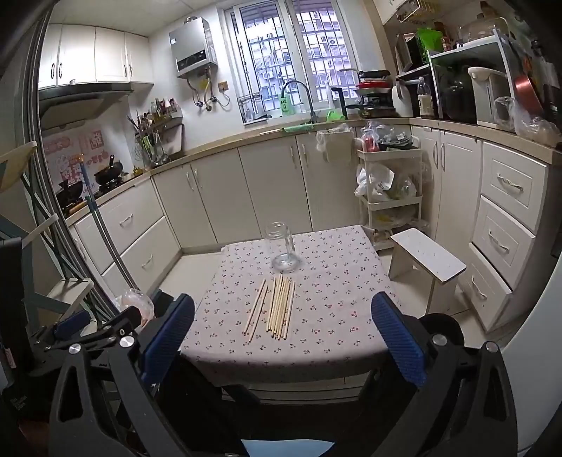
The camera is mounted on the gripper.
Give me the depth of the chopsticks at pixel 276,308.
50.7 centimeters

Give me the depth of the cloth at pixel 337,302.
48.0 centimeters

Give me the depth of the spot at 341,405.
55.5 centimeters

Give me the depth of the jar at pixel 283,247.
62.9 centimeters

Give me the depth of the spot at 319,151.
121.8 centimeters

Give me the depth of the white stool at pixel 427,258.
74.1 centimeters

